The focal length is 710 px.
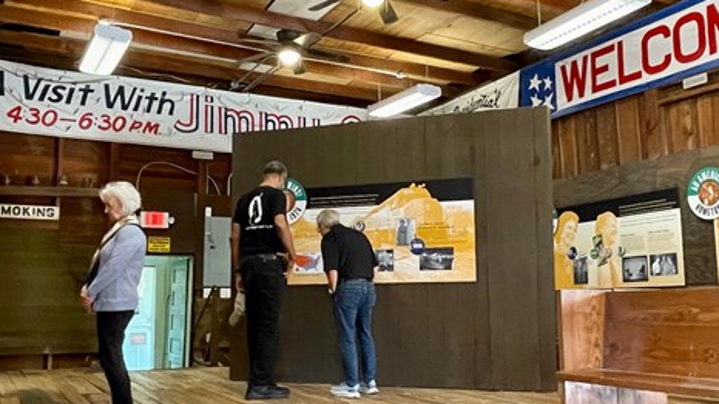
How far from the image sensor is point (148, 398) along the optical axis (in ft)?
17.1

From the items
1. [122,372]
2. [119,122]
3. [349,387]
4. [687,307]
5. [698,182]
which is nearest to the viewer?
[687,307]

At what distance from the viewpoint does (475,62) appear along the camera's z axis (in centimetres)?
905

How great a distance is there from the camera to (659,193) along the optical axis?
21.5 feet

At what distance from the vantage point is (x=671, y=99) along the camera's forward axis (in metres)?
6.89

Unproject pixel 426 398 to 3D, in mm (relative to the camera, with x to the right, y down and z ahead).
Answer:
(477, 1396, 5005)

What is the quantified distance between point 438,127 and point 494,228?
38.1 inches

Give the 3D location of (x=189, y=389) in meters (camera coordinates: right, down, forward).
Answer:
(-1.37, 1.51, 5.76)

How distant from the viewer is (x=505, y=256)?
5509 millimetres

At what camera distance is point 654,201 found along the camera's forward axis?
6554 mm

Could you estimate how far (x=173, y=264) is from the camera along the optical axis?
10042mm

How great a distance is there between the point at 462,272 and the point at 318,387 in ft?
4.81

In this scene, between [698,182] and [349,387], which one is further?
[698,182]

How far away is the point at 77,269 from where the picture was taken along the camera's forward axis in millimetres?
8900

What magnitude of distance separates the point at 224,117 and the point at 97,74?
1636 mm

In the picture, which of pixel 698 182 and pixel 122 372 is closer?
pixel 122 372

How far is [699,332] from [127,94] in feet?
24.9

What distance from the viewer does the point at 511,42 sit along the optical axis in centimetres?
867

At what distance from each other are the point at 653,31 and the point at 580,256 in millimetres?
2356

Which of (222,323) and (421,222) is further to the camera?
(222,323)

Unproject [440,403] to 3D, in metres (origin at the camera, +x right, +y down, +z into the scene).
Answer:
(0.55, 1.37, 4.78)

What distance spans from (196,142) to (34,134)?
6.27ft

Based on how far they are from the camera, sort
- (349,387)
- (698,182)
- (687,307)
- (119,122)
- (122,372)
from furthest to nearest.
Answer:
(119,122)
(698,182)
(349,387)
(122,372)
(687,307)
